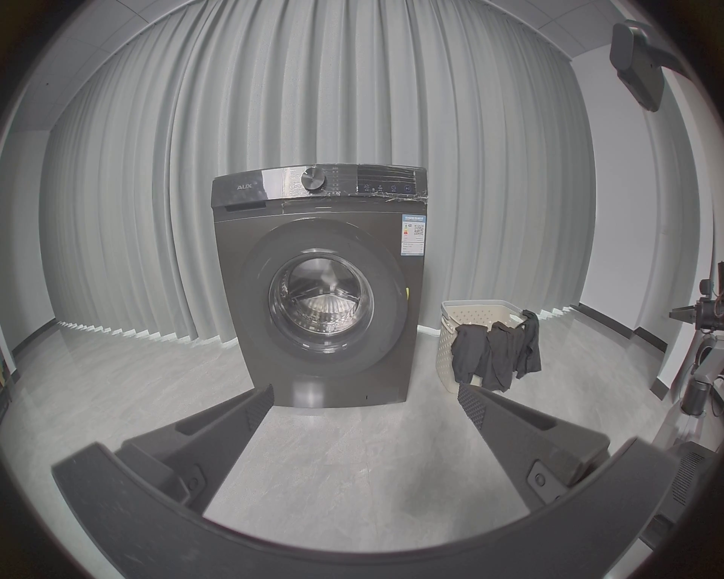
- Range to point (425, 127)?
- around 0.89 m
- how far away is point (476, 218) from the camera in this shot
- around 1.04 m
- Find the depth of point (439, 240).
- around 1.10 m
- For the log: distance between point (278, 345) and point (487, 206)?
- around 1.39 m
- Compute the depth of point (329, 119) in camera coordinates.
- around 0.80 m
